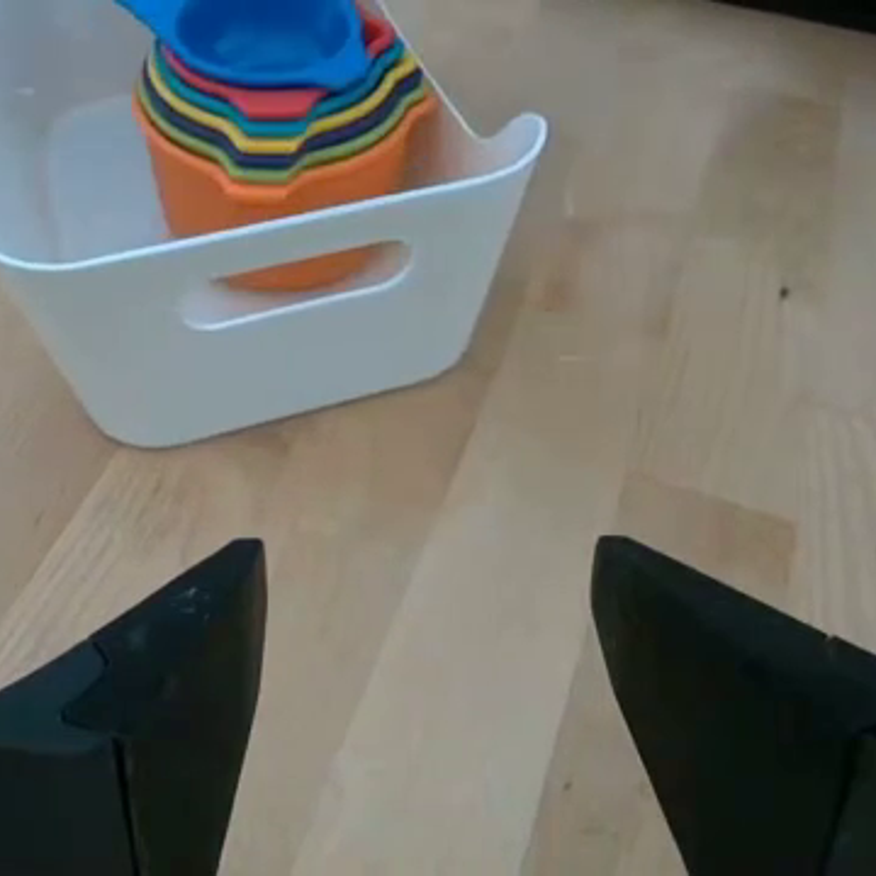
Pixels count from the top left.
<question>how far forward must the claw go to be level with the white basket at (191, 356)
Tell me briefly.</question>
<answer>9.8 cm in the pointing direction.</answer>
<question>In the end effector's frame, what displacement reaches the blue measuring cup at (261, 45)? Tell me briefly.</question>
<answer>I'd say 3.6 cm left, 8.5 cm up and 14.7 cm forward.</answer>
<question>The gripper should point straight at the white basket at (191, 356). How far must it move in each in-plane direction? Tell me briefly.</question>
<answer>Adjust 5.1 cm left and 0.8 cm up.</answer>
